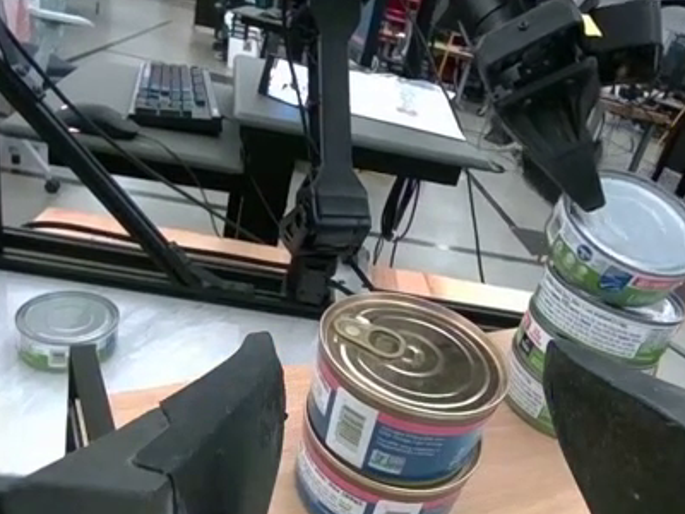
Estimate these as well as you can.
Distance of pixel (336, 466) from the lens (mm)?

~228 mm

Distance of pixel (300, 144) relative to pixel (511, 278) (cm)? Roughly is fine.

~218 cm

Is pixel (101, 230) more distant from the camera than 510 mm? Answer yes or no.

yes

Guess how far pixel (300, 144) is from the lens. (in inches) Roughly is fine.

~37 in

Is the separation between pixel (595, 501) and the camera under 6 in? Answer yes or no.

yes

